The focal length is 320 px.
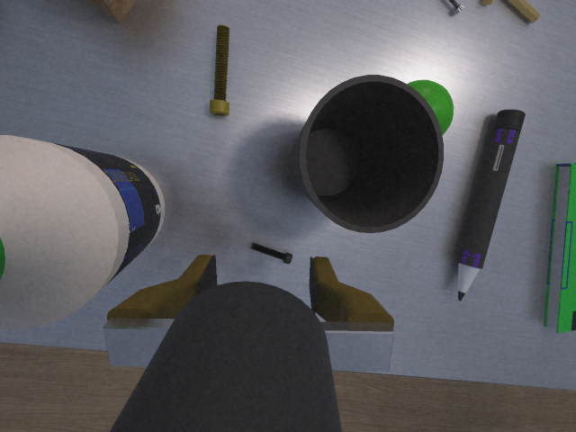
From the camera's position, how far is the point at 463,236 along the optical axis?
0.252 metres

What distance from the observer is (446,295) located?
10.27 inches

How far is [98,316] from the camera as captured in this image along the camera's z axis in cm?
20.8

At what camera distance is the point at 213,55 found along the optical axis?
0.203 meters

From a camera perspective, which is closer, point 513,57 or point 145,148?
point 145,148

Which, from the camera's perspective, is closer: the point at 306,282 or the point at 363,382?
the point at 306,282

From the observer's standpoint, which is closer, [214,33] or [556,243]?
[214,33]

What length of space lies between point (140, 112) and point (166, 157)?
31mm

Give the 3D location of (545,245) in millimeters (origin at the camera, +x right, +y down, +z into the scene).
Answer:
(223, 25, 275)

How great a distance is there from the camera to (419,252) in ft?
0.823

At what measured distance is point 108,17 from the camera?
0.189 meters

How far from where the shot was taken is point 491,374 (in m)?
0.280

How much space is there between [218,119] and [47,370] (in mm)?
910

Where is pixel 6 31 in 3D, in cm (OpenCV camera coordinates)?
(-15.9, -10.4, 18.0)

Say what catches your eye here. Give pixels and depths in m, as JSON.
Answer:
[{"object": "cup", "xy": [369, 154], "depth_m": 0.213}, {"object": "bottle", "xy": [67, 226], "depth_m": 0.098}, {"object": "marker", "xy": [488, 196], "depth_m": 0.239}, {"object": "hex key", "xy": [521, 9], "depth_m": 0.239}, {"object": "bolt", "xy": [273, 253], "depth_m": 0.220}]

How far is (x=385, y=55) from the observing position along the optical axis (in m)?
0.226

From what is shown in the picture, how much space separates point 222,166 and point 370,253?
0.414 feet

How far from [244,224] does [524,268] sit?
0.243 metres
